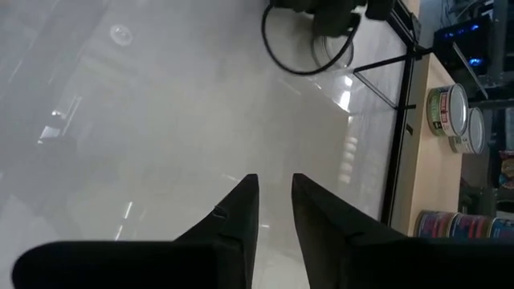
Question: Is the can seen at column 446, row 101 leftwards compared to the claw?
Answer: no

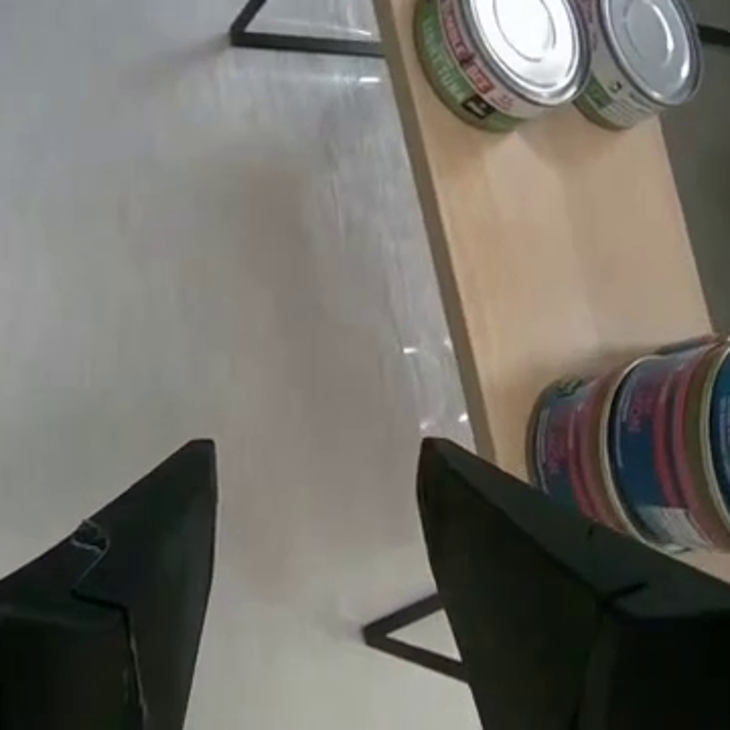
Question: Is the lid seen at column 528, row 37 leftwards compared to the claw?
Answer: no

